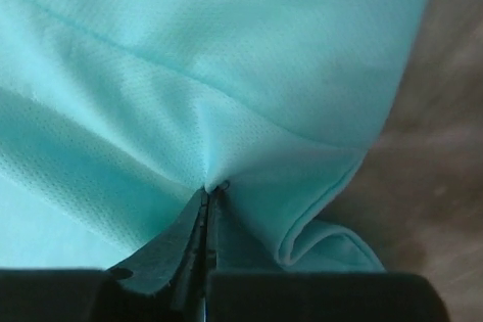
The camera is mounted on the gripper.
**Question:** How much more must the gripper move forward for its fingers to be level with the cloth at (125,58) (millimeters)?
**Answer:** 19 mm

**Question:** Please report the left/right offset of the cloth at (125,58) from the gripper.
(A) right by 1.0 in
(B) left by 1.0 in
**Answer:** B

